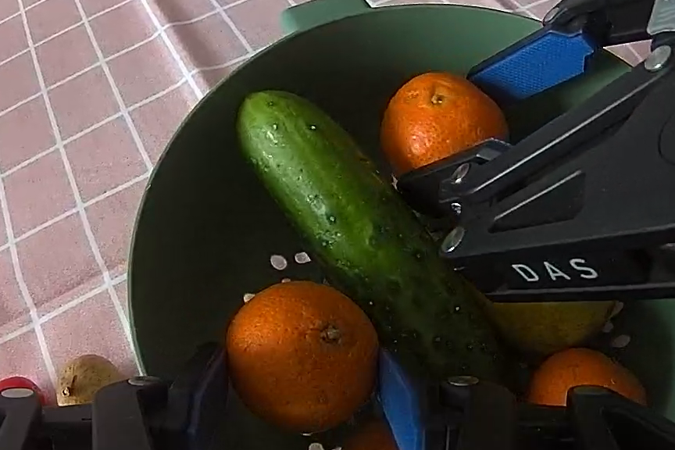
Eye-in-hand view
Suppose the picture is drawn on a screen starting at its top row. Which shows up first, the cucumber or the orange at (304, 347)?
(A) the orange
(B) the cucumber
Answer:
B
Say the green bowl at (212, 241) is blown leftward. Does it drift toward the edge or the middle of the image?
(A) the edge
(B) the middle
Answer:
A
